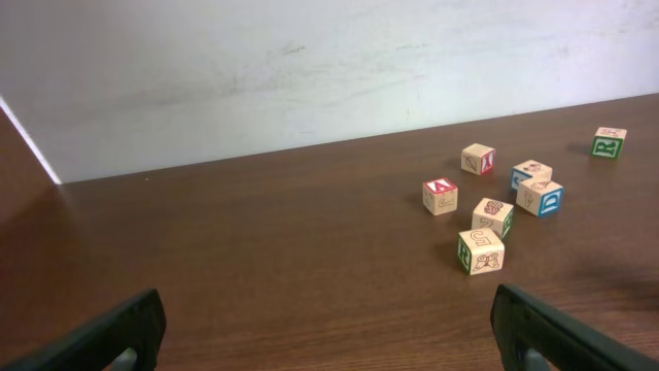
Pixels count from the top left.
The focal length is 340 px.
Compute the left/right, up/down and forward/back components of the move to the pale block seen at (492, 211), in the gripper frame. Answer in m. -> right 0.165, then down 0.100, then forward 0.222
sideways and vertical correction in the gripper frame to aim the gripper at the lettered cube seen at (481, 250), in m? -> right 0.135, then down 0.110
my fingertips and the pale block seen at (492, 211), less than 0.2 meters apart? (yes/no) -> no
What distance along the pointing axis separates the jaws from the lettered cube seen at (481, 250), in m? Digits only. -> 0.171
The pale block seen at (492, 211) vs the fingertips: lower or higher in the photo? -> higher
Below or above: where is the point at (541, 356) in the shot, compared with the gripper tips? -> below
